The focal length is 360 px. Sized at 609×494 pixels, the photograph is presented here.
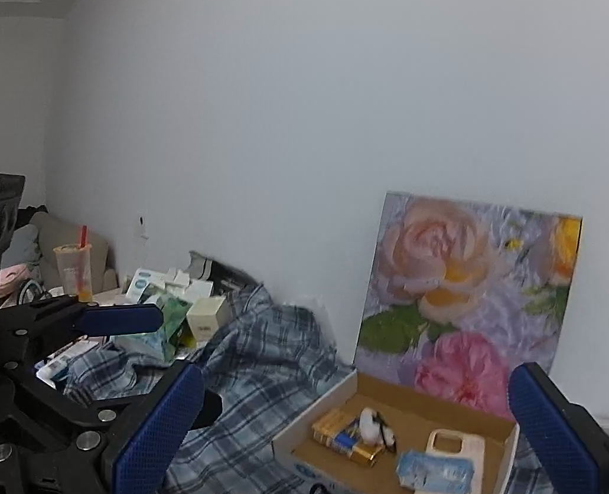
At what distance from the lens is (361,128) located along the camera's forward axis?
576 mm

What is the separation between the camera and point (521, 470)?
0.312 m

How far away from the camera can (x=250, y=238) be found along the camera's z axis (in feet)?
2.557

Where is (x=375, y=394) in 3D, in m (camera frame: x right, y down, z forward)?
(0.096, 0.207, 0.471)

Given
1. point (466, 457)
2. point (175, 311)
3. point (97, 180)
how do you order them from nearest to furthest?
1. point (466, 457)
2. point (175, 311)
3. point (97, 180)

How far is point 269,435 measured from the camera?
420 mm

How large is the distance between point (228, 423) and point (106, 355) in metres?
0.225

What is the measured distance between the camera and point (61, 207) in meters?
1.933

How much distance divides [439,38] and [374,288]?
410mm

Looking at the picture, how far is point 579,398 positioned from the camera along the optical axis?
15.36 inches

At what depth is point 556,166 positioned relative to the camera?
15.30 inches

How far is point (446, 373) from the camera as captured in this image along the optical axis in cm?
45.9

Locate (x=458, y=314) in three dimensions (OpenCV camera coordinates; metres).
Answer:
(0.209, 0.093, 0.459)

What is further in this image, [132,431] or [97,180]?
[97,180]

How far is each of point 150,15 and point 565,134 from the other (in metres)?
1.298

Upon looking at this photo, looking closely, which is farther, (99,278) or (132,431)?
(99,278)

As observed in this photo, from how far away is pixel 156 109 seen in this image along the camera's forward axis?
3.278 feet

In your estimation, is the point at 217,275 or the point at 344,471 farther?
the point at 217,275

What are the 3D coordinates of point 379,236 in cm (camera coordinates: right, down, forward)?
(11.6, -1.6, 55.5)

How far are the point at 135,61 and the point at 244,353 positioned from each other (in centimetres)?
112.9

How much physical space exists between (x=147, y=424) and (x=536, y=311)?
1.501 feet

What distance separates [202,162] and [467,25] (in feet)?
2.173

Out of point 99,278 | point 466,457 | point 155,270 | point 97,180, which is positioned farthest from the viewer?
point 97,180
